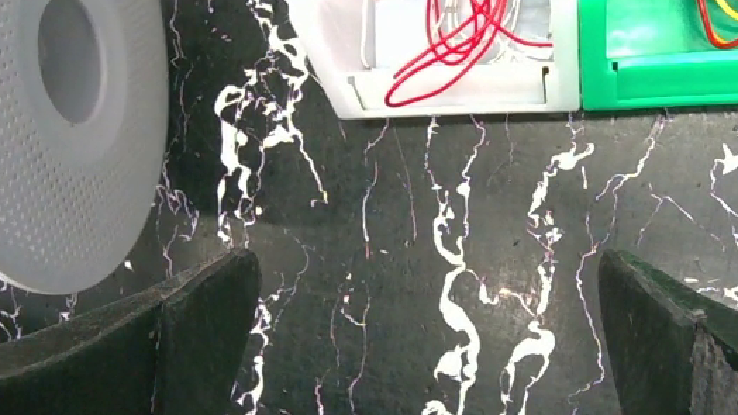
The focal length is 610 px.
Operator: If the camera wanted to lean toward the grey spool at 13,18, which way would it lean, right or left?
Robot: left
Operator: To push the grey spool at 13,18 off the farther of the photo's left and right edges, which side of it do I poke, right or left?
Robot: left
